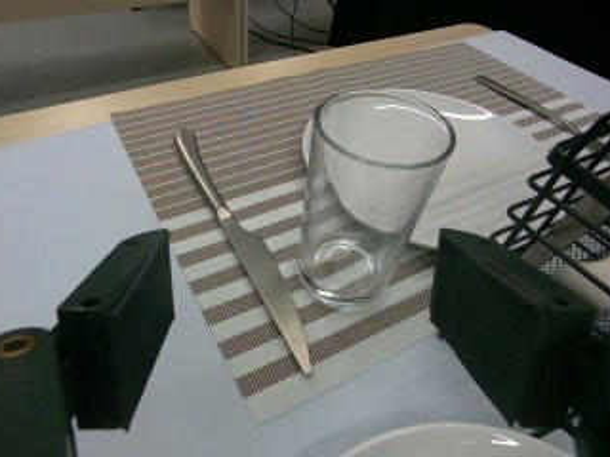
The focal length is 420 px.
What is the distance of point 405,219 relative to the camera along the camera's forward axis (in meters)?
0.193

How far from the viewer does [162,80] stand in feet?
5.664

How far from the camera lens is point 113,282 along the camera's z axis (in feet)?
0.236

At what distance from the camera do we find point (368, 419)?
0.207 metres

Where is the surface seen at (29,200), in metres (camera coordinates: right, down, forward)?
(-0.198, -0.020, 0.280)

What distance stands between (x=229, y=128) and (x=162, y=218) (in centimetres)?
11.9

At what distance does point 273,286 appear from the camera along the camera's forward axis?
248 millimetres

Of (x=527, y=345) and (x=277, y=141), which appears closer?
(x=527, y=345)

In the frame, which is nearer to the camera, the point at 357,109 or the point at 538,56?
the point at 357,109

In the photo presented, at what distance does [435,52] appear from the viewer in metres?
0.520

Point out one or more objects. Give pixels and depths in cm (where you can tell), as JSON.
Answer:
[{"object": "glass", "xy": [372, 195]}, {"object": "knife", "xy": [248, 252], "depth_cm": 26.4}, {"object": "striped placemat", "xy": [248, 151], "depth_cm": 34.4}]

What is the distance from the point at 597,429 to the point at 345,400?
0.157 meters

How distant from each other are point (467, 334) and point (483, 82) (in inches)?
17.59

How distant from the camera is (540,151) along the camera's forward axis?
1.168 ft

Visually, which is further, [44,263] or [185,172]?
[185,172]

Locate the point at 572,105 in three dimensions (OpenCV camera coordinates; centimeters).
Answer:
(27.7, -12.8, 45.3)

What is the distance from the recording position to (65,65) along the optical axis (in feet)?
5.711

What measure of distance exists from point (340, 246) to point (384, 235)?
23 mm
